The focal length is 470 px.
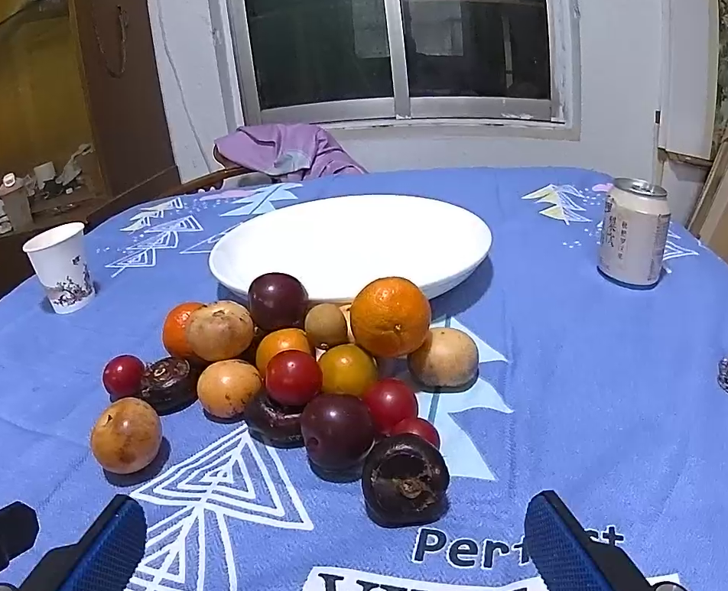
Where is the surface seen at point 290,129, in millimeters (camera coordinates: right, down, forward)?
(-201, -475, 1270)

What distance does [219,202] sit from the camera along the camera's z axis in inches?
27.94

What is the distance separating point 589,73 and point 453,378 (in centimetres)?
145.1

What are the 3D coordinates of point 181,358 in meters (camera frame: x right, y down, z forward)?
(-0.125, 0.041, 0.304)

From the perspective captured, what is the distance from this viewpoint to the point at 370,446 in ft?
0.742

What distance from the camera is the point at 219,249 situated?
43.9cm

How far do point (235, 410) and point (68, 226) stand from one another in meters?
0.346

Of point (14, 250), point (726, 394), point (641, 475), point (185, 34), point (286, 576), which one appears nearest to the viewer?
point (286, 576)

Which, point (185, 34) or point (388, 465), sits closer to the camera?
point (388, 465)

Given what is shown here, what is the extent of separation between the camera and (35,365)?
1.152ft

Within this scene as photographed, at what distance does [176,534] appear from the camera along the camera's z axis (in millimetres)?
196

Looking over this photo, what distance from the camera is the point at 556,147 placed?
1.422 m

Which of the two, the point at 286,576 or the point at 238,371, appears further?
the point at 238,371

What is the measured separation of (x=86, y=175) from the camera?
1.276 m

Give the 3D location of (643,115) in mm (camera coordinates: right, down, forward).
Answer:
(932, -635, 1301)

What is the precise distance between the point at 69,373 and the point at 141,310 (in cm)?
10.5

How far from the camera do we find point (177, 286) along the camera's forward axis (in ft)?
1.514

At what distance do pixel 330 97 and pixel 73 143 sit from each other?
35.06 inches

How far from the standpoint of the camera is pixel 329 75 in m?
1.558

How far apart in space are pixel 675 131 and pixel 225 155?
145.2 centimetres

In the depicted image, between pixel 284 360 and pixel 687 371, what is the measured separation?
0.276 m

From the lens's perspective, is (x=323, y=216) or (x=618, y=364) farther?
(x=323, y=216)

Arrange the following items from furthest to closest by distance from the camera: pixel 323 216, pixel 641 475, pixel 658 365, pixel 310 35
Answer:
pixel 310 35 → pixel 323 216 → pixel 658 365 → pixel 641 475
